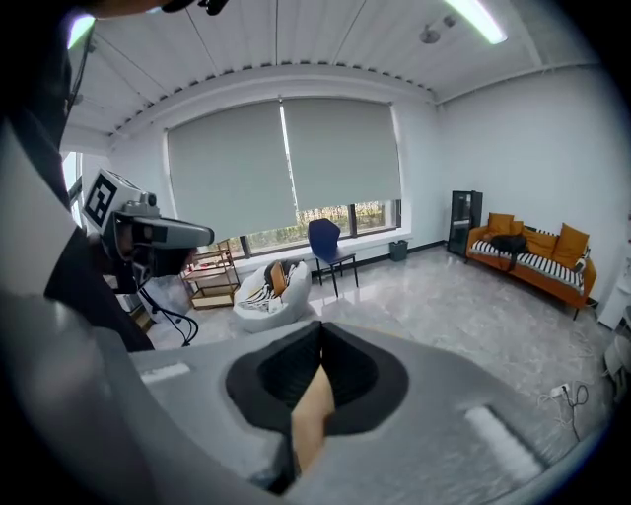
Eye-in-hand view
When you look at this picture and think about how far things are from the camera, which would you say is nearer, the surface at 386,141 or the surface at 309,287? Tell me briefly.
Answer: The surface at 309,287 is nearer.
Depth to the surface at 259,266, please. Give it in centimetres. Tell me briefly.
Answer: Depth: 201 centimetres.
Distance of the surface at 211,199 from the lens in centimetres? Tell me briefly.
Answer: It's about 183 centimetres away.
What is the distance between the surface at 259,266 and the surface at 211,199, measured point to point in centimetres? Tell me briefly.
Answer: About 122 centimetres.
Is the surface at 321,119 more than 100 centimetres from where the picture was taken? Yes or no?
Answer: yes
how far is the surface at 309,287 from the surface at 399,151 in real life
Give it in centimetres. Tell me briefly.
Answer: About 261 centimetres apart.
